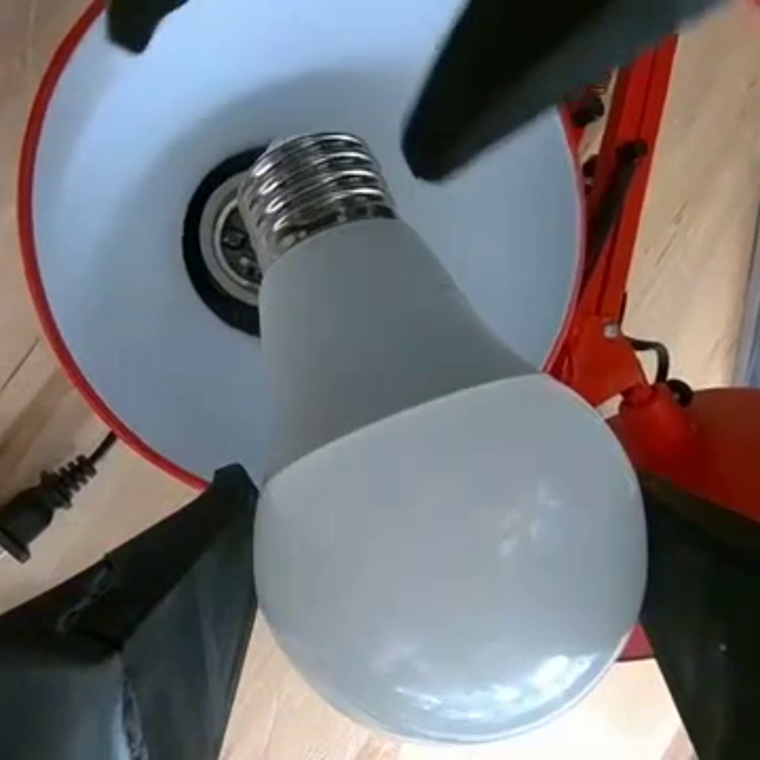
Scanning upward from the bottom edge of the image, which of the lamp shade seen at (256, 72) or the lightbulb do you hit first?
the lightbulb

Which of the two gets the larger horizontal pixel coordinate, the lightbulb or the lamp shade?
the lightbulb

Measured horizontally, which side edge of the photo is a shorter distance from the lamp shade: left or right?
left

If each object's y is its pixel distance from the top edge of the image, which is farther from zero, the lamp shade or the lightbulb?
the lightbulb

